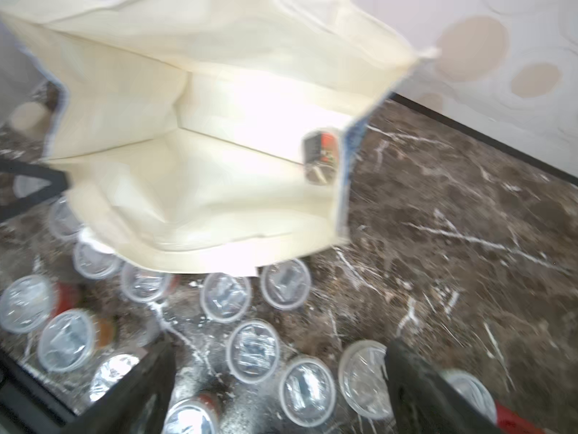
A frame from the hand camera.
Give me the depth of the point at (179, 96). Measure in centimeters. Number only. 33.7
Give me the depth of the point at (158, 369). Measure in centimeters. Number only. 8.2
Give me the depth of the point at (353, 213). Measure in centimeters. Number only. 43.3
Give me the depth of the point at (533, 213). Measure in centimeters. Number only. 44.6
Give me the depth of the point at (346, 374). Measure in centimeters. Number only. 31.0
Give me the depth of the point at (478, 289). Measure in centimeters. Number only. 40.4
